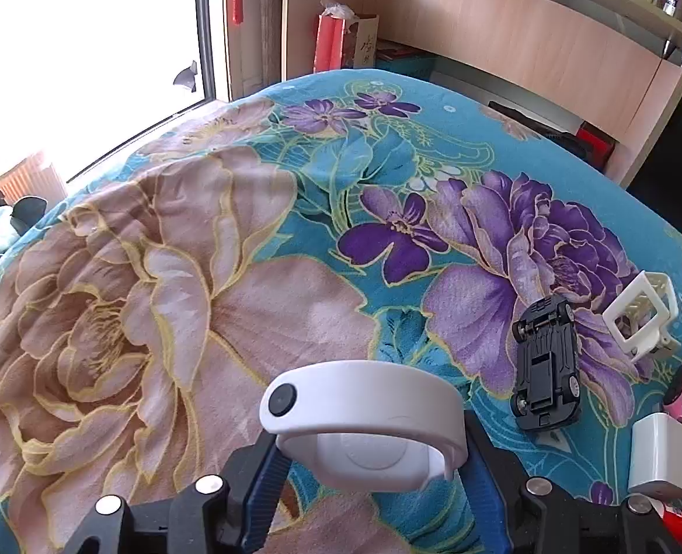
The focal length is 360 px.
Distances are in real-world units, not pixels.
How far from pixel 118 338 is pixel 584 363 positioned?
25.5 centimetres

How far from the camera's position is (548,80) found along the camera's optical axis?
3.288 ft

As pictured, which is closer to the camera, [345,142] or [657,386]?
[657,386]

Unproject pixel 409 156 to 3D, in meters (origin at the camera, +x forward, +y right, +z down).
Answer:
(0.270, 0.052, -0.096)

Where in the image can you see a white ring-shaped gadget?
(364,413)

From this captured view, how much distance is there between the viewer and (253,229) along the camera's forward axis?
20.2 cm

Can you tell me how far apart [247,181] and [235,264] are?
0.063 metres

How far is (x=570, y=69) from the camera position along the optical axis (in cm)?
91.3

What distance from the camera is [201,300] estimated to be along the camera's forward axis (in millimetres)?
174

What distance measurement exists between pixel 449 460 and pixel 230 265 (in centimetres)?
14.8

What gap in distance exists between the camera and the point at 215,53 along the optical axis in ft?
3.779

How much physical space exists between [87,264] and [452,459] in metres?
0.215

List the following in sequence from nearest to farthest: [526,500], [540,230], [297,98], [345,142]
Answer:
[526,500] → [540,230] → [345,142] → [297,98]

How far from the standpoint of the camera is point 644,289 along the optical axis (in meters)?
0.152

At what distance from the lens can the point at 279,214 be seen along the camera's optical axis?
0.688ft

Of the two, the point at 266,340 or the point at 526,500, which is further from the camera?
the point at 266,340

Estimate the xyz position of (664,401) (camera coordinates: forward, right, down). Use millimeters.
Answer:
(149, 206, 73)

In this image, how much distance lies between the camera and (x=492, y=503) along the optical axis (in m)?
0.064
